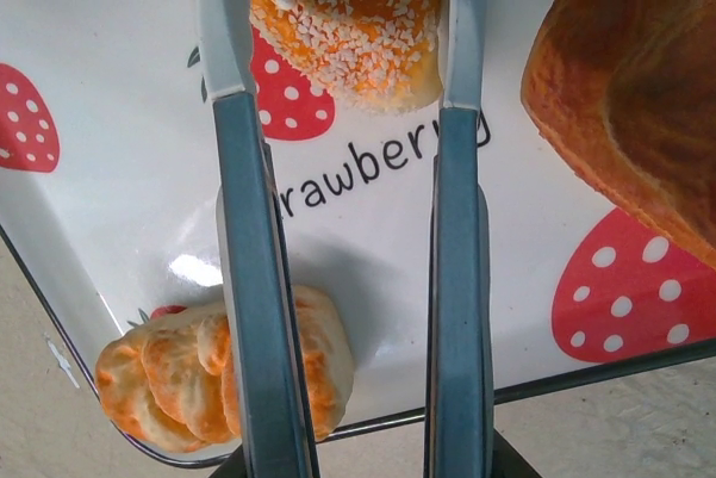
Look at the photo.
<question>Nudging the brown croissant at [635, 86] sideways with fingers on its left side in the camera's view: toward the gripper or away from the gripper?</question>
<answer>Away from the gripper.</answer>
<question>Turning the image 90 degrees clockwise, in which half would the brown croissant at [635, 86] land, top or bottom?</question>
<answer>Bottom.</answer>
<question>If the strawberry tray at [103, 166] were pushed a little toward the right edge of the frame, would it get farther from the centre?</question>
<answer>No.</answer>
